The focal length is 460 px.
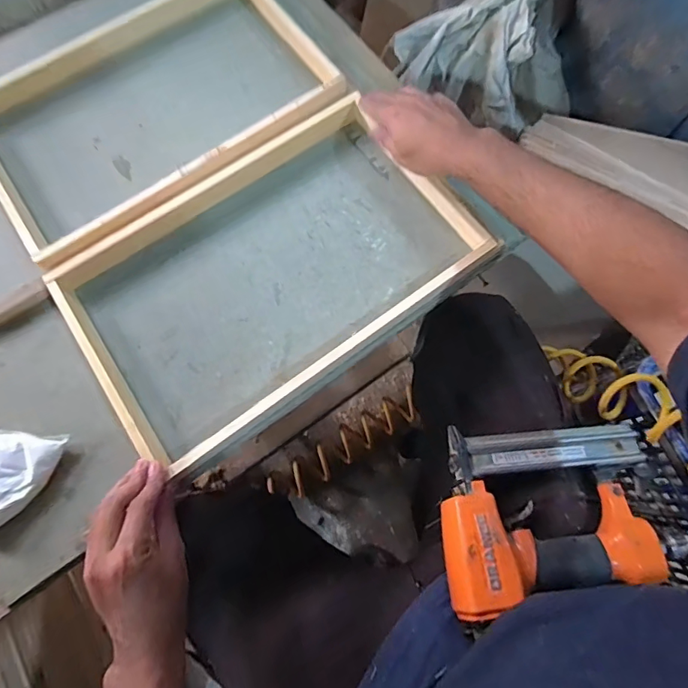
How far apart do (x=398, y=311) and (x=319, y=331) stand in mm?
85

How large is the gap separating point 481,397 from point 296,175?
326mm

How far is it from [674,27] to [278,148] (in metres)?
0.48

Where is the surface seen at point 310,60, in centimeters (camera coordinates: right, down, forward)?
(-4.1, -35.4, 54.6)

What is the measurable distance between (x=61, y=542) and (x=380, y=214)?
1.437 feet

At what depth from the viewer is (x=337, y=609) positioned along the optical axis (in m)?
0.52

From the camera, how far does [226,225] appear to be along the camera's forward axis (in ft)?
1.66

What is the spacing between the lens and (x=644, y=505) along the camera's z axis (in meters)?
0.46

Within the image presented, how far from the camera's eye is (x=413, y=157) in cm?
42.8

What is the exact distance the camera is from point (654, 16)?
490 mm

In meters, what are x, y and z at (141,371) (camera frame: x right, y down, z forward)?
(-0.203, 0.025, 0.477)

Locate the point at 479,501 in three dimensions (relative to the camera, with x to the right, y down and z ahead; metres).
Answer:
(0.124, 0.142, 0.427)

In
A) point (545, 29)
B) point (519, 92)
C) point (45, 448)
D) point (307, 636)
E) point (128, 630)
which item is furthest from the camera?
point (519, 92)

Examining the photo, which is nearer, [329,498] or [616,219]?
[616,219]

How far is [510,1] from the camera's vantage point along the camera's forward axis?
0.55 metres

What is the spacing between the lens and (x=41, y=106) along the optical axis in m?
0.54

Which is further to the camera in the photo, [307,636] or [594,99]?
[594,99]

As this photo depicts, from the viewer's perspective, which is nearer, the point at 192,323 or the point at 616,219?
the point at 616,219

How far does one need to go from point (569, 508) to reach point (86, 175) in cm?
63.0

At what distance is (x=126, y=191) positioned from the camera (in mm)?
521

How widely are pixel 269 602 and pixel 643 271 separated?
473 mm

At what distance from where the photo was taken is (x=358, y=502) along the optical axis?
0.88m

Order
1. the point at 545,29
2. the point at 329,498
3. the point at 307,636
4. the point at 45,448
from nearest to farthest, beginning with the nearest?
the point at 45,448, the point at 307,636, the point at 545,29, the point at 329,498
